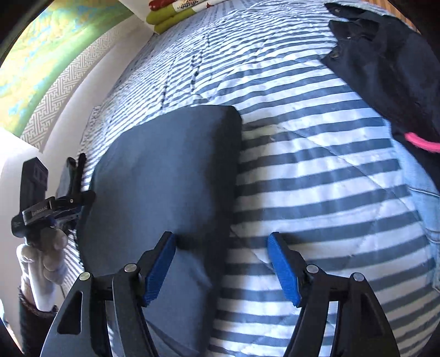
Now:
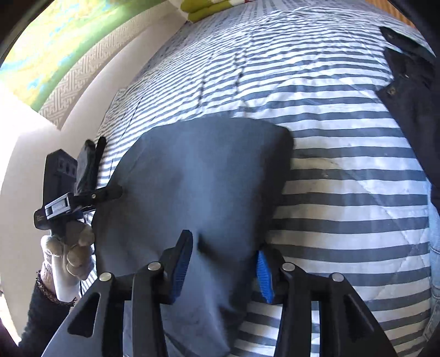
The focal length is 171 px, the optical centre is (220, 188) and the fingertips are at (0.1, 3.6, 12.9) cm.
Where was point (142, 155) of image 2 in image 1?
[113, 157]
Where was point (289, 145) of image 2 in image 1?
[237, 121]
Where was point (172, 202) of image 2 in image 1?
[143, 198]
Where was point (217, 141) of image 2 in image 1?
[176, 131]
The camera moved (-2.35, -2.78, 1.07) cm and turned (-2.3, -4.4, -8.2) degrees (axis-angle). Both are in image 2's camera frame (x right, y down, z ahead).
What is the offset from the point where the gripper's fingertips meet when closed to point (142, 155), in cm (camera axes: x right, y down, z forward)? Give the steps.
Match in image 1: (113, 157)
Lens distortion: too large to triangulate
Depth by eye ≈ 19.6 cm
Right of the camera ≈ -9.8 cm
Down from the camera ≈ -4.1 cm
From the fingertips = (right, down, depth) − fingertips = (-9.8, -4.1, 19.6) − (0.1, 3.6, 12.9) = (-9.9, -7.7, 6.7) cm
Between the fingers? no
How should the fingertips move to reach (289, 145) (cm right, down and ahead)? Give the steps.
Match in image 1: (237, 121)
Lens distortion: too large to triangulate
Depth by eye ≈ 12.4 cm
Right of the camera ≈ 5.4 cm
Down from the camera ≈ -3.4 cm
From the fingertips = (right, down, depth) − fingertips = (5.4, -3.4, 12.4) − (0.1, 3.6, 12.9) = (5.3, -7.0, -0.5) cm
Between the fingers? no
